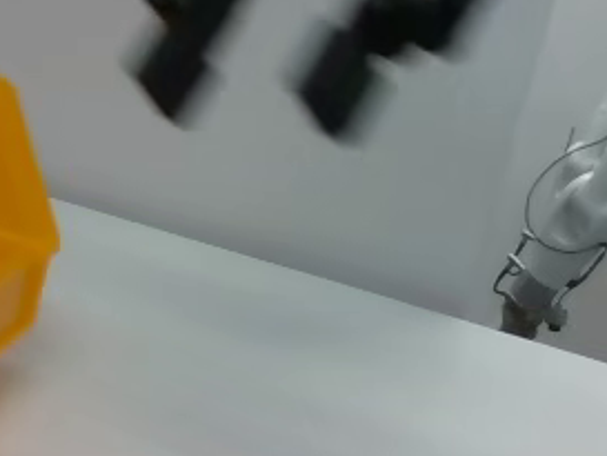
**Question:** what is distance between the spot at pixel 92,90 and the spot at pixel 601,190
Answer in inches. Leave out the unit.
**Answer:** 47.0

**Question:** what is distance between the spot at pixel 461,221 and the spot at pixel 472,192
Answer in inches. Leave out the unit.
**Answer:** 0.7

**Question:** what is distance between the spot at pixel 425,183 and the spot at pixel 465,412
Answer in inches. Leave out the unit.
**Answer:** 8.0

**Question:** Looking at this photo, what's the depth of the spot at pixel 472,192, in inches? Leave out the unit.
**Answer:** 32.2

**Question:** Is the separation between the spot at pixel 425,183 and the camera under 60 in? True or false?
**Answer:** True

